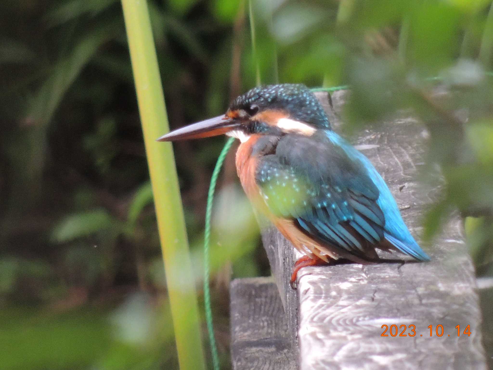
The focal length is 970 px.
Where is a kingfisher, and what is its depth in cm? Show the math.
Location: (309, 178)
Opposite edges: (230, 105), (427, 259)
Size in the image = sqrt((427 - 230)^2 + (259 - 105)^2) = 250 px
Real size ≈ 12.7 cm
Distance from the camera = focal length * real size / size in the image = 970 * 12.7 / 250 = 49.3 cm
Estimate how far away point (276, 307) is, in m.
0.637
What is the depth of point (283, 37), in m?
0.261
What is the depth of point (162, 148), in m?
0.509
